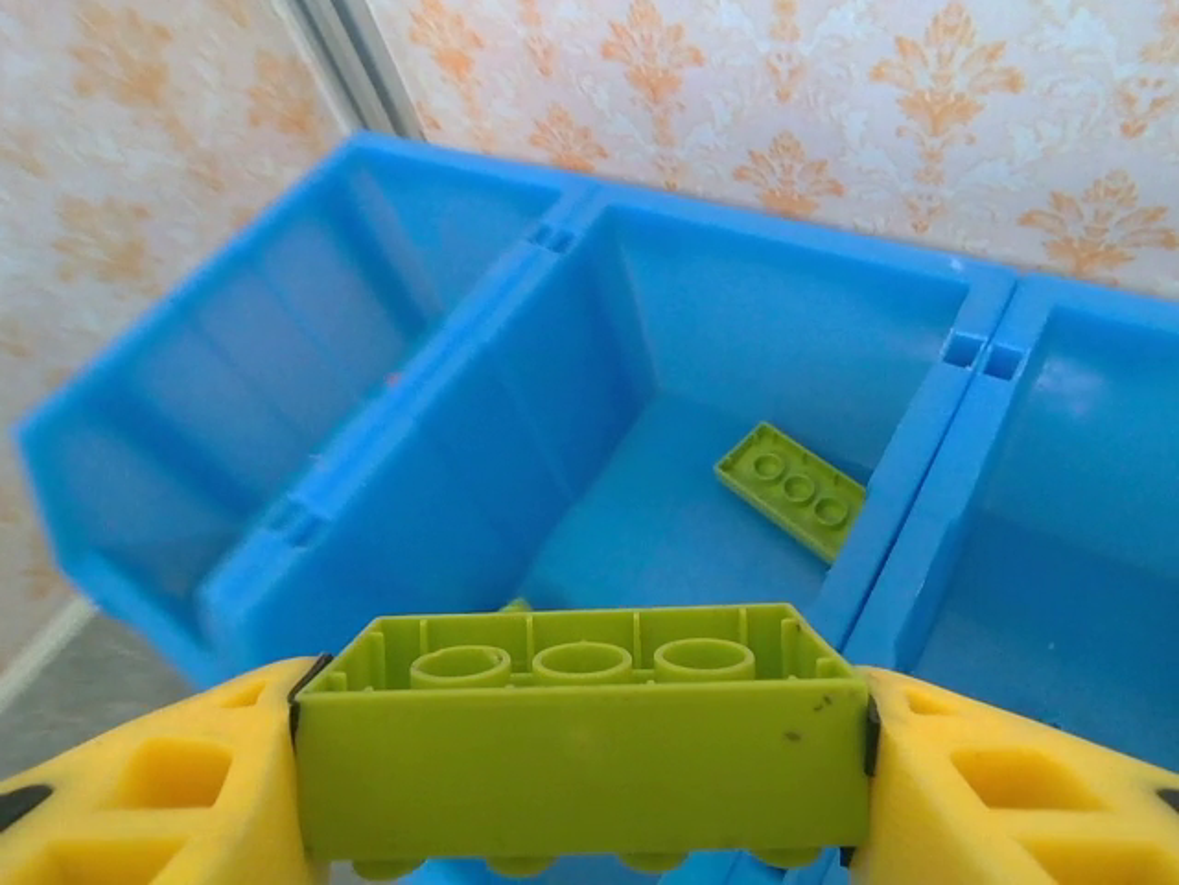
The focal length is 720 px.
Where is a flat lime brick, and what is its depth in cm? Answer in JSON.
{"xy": [793, 487], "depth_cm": 29.8}
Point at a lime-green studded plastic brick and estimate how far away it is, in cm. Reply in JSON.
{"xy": [581, 756], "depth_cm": 7.3}
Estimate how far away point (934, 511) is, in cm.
17.3
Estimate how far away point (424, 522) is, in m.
0.249
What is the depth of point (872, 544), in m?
0.172
